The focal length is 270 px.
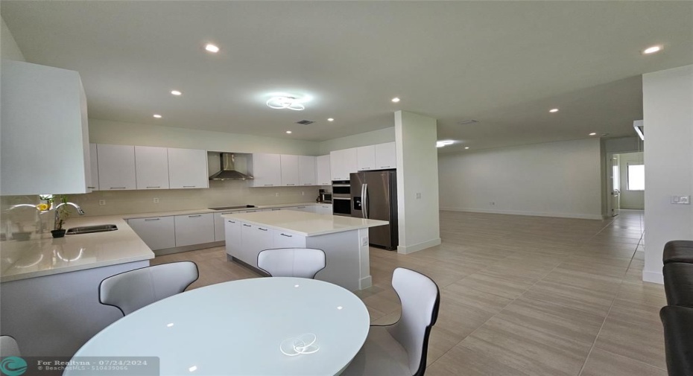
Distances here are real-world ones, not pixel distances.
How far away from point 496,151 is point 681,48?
8038 millimetres

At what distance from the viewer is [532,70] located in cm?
303

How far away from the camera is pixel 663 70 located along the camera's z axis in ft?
10.2

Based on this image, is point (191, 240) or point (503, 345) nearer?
point (503, 345)

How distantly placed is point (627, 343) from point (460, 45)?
280 cm

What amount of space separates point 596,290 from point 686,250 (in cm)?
120

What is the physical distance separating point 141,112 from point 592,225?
1057 centimetres

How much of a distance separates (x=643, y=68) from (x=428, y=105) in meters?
2.43

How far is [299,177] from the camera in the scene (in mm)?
7055

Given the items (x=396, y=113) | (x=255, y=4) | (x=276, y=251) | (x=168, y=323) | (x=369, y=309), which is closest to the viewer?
(x=168, y=323)

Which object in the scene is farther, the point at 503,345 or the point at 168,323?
the point at 503,345

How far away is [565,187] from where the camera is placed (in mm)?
8656

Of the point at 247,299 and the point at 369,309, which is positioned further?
the point at 369,309

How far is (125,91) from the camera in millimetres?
3348

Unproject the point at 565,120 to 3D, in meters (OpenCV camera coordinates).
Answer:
(4.58, -1.42, 5.62)

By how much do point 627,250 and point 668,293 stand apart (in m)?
4.35

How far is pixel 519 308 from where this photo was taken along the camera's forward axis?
2713mm

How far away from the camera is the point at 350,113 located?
471 centimetres

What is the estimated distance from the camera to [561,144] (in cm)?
872

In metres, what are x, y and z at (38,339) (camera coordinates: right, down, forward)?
(-1.92, 0.95, 1.67)

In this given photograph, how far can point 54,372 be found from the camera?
1.75m

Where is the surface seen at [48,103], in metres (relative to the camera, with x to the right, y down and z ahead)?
(-1.90, -0.54, 1.71)

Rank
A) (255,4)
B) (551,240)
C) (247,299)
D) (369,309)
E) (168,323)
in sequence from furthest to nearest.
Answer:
(551,240) > (369,309) > (255,4) > (247,299) > (168,323)
